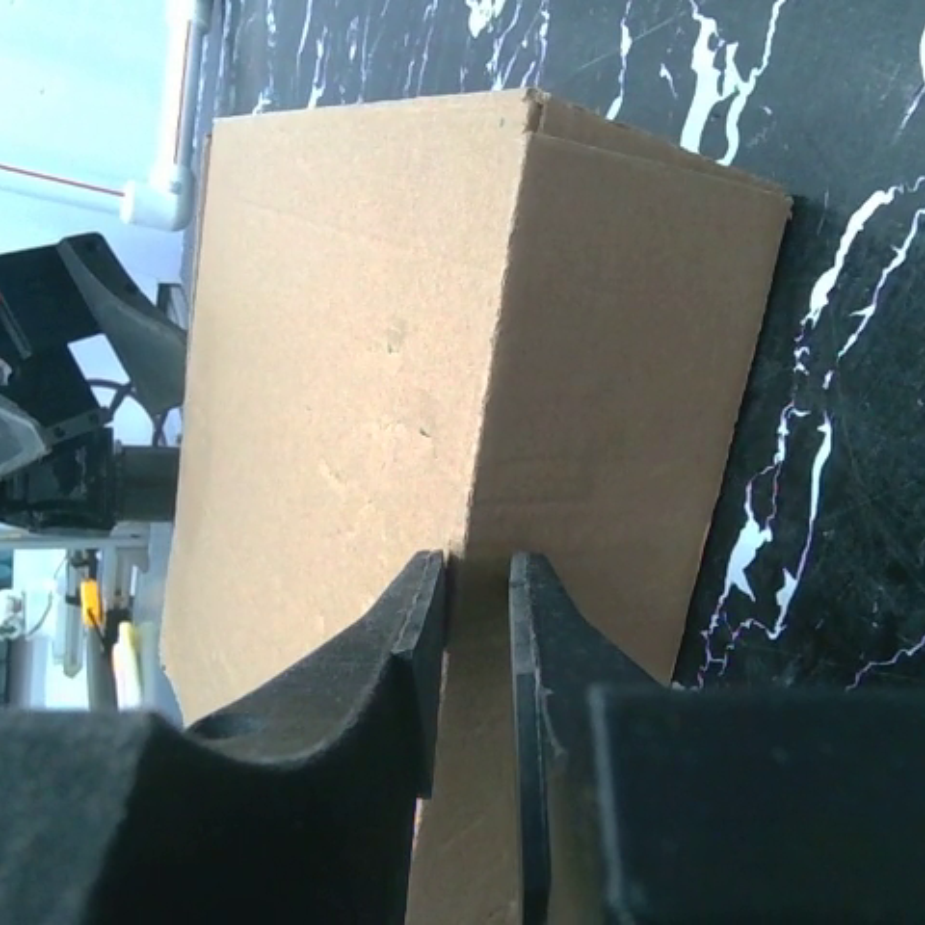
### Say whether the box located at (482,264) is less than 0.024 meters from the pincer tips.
nope

